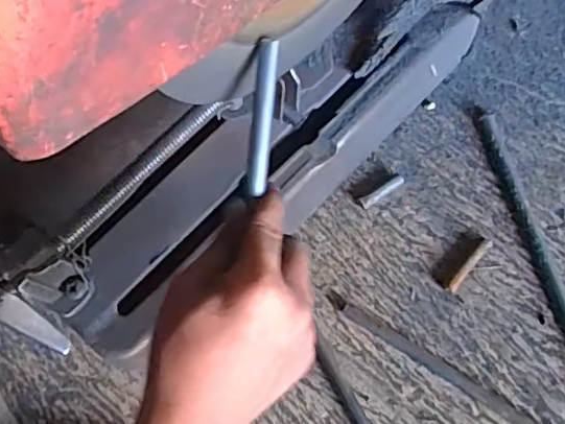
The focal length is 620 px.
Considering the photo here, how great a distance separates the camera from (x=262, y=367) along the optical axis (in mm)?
310

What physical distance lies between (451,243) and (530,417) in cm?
15.5

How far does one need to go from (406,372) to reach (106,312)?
0.249 m

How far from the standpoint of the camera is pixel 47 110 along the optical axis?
213 mm

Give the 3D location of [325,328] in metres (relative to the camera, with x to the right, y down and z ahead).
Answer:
(0.037, 0.099, 0.526)

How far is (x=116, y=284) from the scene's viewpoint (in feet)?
1.571

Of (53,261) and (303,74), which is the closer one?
(53,261)

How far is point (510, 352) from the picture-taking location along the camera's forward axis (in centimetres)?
51.6

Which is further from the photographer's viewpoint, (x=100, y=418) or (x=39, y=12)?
(x=100, y=418)

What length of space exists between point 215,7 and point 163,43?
0.025 m

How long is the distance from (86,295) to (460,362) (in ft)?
1.009

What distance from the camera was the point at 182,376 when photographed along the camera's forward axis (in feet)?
0.975

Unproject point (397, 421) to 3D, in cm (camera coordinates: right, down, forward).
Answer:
(9.5, 17.2, 50.6)

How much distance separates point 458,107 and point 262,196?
0.312m

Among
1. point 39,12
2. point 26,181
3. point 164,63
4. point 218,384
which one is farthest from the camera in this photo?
point 26,181

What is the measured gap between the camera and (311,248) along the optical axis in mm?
548

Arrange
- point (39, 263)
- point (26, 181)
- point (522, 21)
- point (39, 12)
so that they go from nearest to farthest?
point (39, 12), point (39, 263), point (26, 181), point (522, 21)

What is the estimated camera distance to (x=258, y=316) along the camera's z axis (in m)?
0.297

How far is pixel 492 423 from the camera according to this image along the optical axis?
0.501m

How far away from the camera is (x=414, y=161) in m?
0.569

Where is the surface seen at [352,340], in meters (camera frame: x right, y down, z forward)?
(0.059, 0.109, 0.523)

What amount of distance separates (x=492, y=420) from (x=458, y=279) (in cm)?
11.7

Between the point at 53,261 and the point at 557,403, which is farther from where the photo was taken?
the point at 557,403
